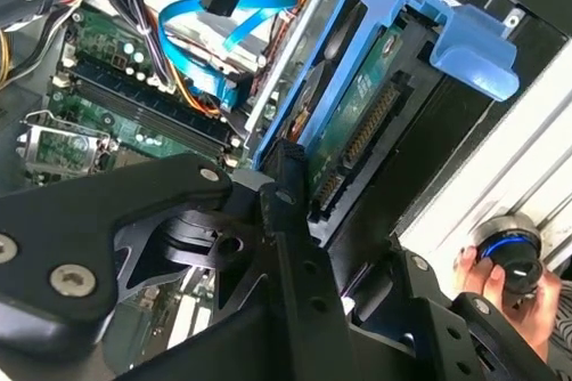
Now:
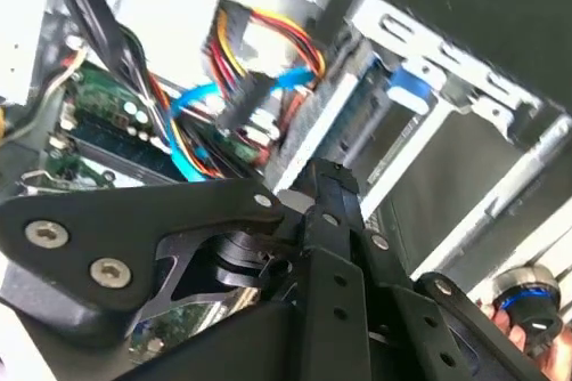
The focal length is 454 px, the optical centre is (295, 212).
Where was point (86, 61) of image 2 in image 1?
[86, 1]
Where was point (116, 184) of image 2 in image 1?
[114, 128]
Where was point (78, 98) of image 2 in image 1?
[78, 40]
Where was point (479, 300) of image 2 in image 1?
[463, 250]
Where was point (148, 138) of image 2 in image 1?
[145, 78]
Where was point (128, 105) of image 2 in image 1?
[126, 46]
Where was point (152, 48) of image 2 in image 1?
out of view
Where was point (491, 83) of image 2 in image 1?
out of view
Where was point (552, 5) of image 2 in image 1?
out of view
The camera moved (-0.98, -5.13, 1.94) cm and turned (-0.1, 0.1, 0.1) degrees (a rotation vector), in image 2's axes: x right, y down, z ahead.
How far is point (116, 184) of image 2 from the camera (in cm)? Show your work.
Match in image 1: (114, 128)
Lens distortion: small
Without the rotation = (114, 128) rotated by (0.1, -0.1, -0.1) degrees = (113, 127)
Parallax in y = 127 − 184 = -57 px
Pixels from centre = 127 − 212 = -85 px
Depth = (focal length × move down − pixels from centre × move ahead) / parallax = (454 × (-5.13) − (-85) × 1.94) / (-57) = (-2329.02 − (-164.9)) / (-57) = -2164.12 / (-57) = 38.0 cm
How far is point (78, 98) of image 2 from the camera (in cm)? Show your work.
Match in image 1: (78, 40)
Lens distortion: small
Without the rotation = (78, 40) rotated by (0.1, -0.1, -0.1) degrees = (77, 39)
Parallax in y = 39 − 98 = -59 px
Pixels from centre = 39 − 212 = -173 px
Depth = (focal length × move down − pixels from centre × move ahead) / parallax = (454 × (-5.13) − (-173) × 1.94) / (-59) = (-2329.02 − (-335.62)) / (-59) = -1993.4 / (-59) = 33.8 cm
